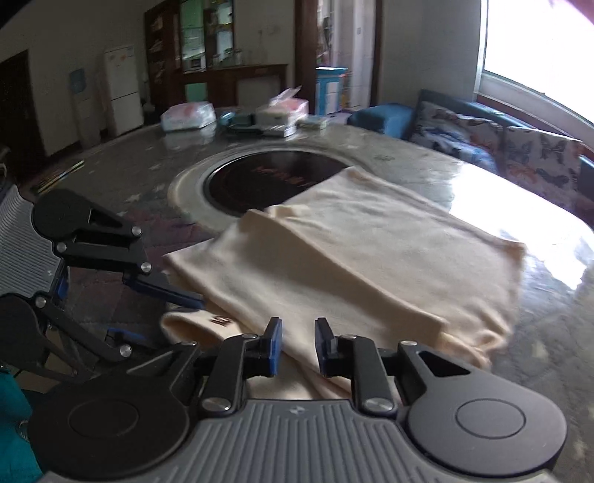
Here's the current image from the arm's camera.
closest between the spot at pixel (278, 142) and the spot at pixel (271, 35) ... the spot at pixel (278, 142)
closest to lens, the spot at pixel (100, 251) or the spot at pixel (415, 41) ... the spot at pixel (100, 251)
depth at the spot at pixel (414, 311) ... 17 cm
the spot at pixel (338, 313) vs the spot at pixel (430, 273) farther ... the spot at pixel (430, 273)
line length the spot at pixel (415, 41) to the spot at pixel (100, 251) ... 228 cm
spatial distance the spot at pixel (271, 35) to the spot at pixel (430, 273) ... 277 cm
